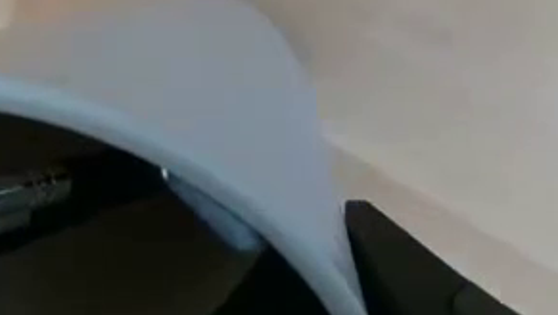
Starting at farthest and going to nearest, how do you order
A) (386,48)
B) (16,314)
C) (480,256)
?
1. (480,256)
2. (386,48)
3. (16,314)

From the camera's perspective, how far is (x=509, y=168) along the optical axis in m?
0.185

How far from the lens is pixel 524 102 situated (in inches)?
6.94

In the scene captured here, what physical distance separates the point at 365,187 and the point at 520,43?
61 mm

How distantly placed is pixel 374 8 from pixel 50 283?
0.106 meters

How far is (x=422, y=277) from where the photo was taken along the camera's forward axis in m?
0.076

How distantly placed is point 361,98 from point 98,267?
3.43 inches

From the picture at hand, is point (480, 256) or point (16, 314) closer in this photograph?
point (16, 314)

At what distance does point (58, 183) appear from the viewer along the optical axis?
0.107 meters

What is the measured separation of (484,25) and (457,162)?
4.1cm

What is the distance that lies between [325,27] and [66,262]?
0.299 feet

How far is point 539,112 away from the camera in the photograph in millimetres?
177

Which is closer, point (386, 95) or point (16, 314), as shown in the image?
point (16, 314)

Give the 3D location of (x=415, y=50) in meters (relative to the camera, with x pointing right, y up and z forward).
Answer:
(0.038, 0.030, 0.172)

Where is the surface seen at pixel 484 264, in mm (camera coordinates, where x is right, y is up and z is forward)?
(65, -34, 199)

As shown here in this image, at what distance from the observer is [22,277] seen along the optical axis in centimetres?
12.0

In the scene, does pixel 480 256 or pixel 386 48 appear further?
pixel 480 256

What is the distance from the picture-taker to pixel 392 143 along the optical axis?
184 mm

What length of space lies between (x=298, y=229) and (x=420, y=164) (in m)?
0.125

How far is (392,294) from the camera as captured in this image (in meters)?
0.073

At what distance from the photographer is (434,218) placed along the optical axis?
0.633 ft

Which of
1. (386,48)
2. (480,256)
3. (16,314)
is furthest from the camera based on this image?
(480,256)

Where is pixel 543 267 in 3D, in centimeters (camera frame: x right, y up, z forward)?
(8.4, -3.5, 19.8)
